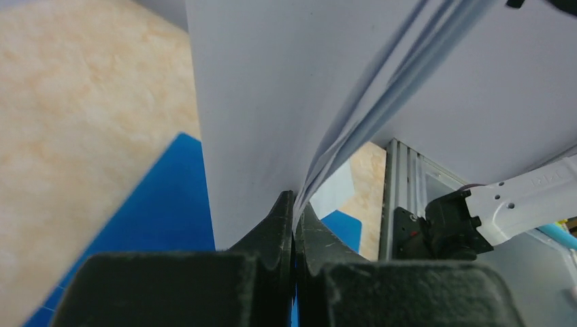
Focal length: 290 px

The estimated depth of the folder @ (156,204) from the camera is 37.0 centimeters.
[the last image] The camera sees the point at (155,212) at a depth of 36.4 centimeters.
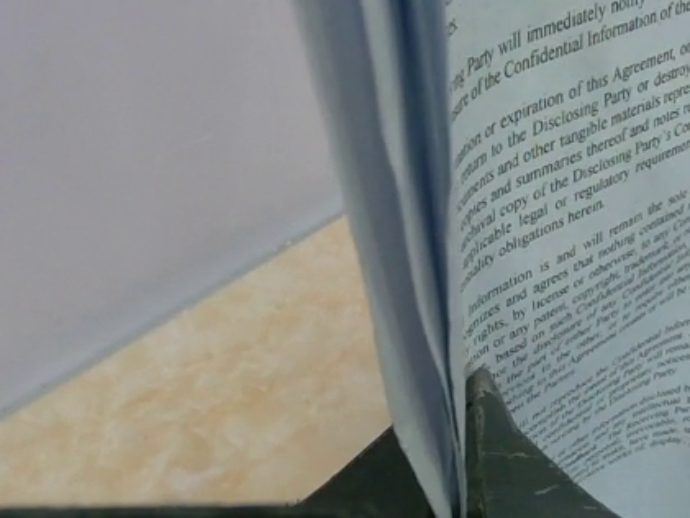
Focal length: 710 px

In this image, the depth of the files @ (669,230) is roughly 15.7 centimeters.
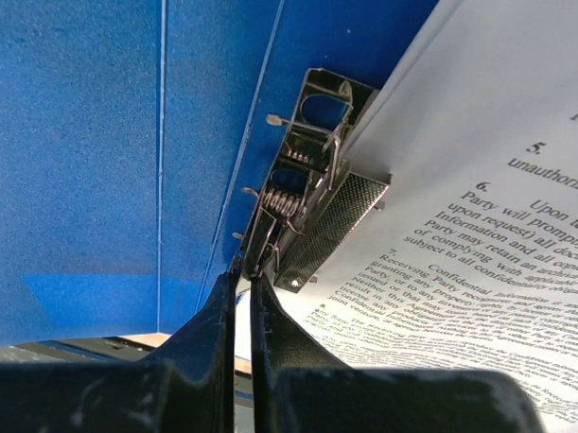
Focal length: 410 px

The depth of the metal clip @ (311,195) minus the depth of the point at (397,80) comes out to 3.0 centimeters.
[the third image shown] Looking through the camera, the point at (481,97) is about 6.7 centimeters away.
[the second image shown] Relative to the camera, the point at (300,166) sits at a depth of 50.9 centimeters.
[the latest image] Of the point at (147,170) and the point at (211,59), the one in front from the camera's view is the point at (211,59).
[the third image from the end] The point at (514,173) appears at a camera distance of 69.1 centimeters.
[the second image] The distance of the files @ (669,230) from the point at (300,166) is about 37.2 centimeters.
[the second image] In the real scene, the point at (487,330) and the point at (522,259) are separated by 1.6 centimeters, point to point.
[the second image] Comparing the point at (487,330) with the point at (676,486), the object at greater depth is the point at (676,486).
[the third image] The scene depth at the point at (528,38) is 5.8 centimeters.
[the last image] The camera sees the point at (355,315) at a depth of 15.1 centimeters.
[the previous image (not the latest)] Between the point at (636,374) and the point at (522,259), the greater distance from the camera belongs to the point at (636,374).
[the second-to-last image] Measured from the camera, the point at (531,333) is 15.2 centimeters away.
